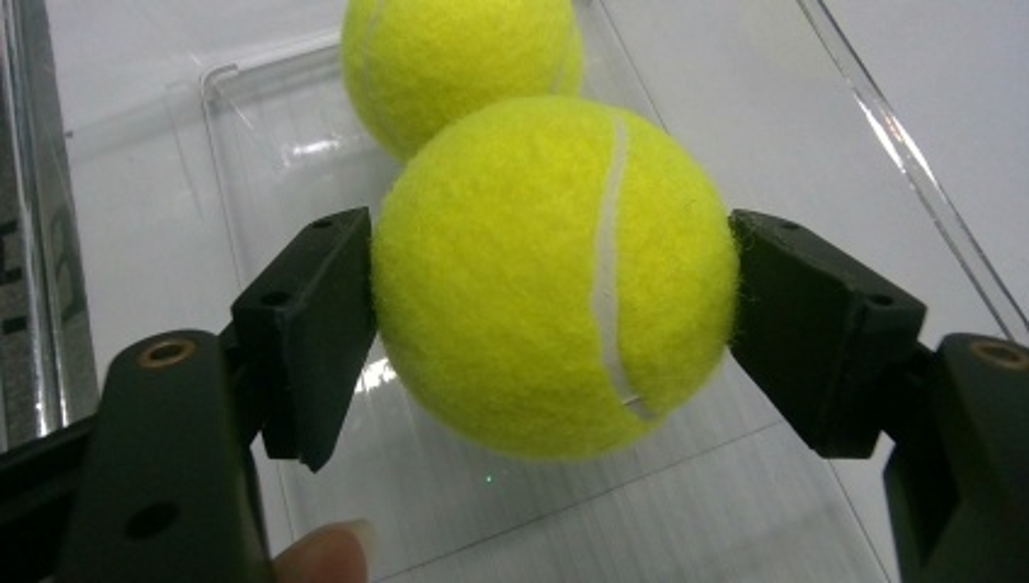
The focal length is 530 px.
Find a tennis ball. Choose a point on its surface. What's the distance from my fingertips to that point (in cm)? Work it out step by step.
Where the fingertips would meet: at (537, 268), depth ≈ 10.8 cm
Tennis ball: at (554, 261), depth ≈ 8.4 cm
Forward = object depth - fingertip depth = 8.4 - 10.8 = -2.4 cm
Right of the fingertips ≈ 0.2 cm
Down from the fingertips ≈ 0.0 cm
Total distance = √(forward² + right² + down²) = √((-2.4)² + 0.2² + 0.0²) = 2.4 cm
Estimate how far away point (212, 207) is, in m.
0.178
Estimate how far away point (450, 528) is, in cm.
14.9
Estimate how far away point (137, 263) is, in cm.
17.2
